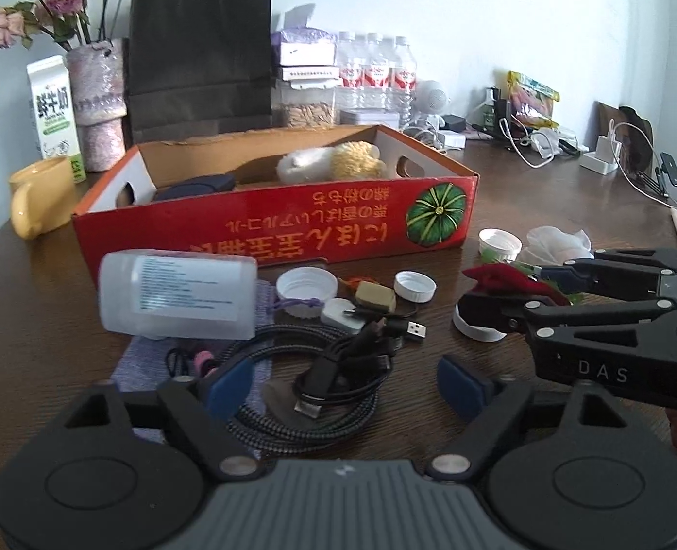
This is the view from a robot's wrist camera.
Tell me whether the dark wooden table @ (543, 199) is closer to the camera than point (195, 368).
no
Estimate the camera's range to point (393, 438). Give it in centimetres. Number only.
16.3
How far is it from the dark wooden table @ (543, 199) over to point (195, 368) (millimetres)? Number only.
494
